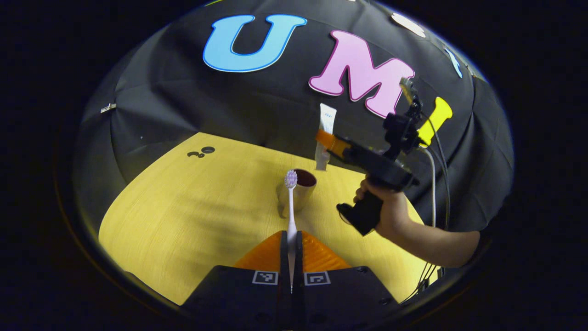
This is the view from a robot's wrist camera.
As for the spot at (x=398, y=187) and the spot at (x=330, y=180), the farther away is the spot at (x=330, y=180).
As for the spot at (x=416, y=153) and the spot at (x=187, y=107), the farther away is the spot at (x=416, y=153).
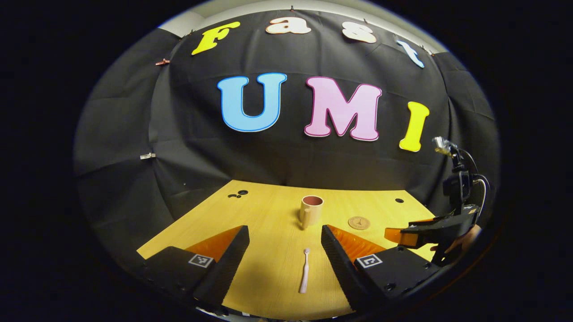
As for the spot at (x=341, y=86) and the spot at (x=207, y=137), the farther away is the spot at (x=207, y=137).
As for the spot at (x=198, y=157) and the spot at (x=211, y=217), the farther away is the spot at (x=198, y=157).
